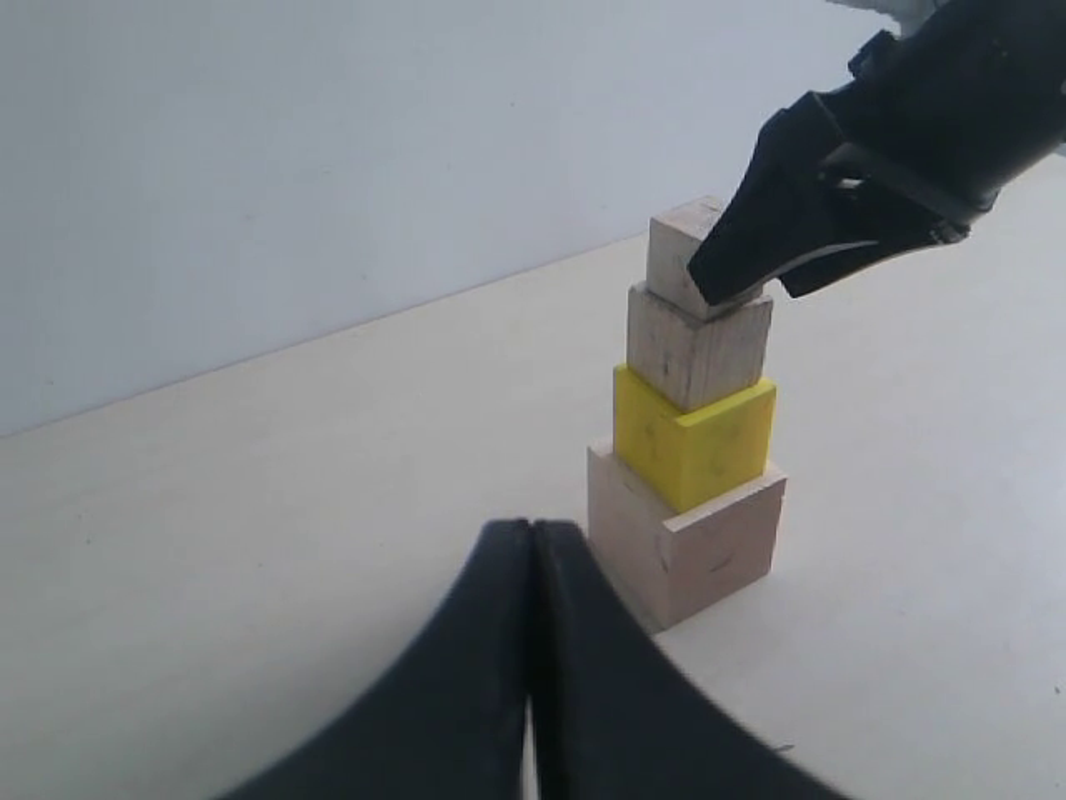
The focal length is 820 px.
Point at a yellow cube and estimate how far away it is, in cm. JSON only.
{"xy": [693, 457], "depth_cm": 37.6}
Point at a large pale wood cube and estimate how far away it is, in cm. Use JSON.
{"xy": [672, 565], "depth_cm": 39.9}
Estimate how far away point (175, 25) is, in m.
0.49
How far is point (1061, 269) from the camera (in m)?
0.71
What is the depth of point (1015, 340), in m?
0.63
